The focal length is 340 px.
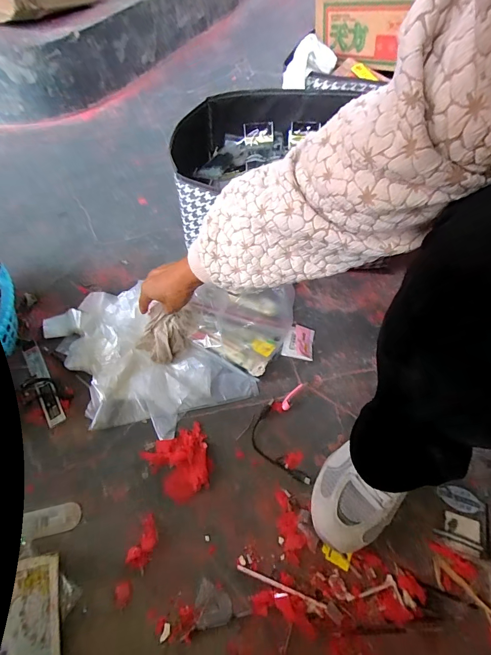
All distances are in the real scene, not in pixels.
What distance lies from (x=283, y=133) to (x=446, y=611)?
0.880 metres

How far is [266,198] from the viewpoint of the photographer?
28.3cm

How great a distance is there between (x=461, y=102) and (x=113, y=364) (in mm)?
545

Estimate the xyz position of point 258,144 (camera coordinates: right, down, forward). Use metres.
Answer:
(0.031, -0.423, 0.778)

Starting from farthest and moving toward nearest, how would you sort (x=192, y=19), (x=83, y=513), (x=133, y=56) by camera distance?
(x=192, y=19)
(x=133, y=56)
(x=83, y=513)

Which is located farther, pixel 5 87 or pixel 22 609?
pixel 5 87

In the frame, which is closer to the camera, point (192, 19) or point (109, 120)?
point (109, 120)

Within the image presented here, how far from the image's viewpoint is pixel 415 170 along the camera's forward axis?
0.169 meters

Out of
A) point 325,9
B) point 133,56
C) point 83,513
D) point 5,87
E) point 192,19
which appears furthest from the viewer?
point 192,19

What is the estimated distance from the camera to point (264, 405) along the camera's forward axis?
0.543 m

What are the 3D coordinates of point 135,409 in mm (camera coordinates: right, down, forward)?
(-178, 132, 543)

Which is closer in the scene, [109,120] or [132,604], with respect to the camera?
[132,604]

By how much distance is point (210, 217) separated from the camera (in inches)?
13.55

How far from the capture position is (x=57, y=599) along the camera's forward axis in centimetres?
42.4

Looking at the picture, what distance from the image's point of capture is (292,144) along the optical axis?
0.766 metres

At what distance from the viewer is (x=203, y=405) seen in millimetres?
548

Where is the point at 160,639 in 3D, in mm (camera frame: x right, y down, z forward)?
(-103, 377, 407)

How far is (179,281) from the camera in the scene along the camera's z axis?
0.430 m

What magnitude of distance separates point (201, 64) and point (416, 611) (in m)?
1.521

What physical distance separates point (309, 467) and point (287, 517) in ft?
0.243

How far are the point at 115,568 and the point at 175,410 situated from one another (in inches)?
8.57

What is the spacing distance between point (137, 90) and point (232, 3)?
738 millimetres

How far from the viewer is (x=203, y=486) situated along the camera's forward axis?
0.479 meters
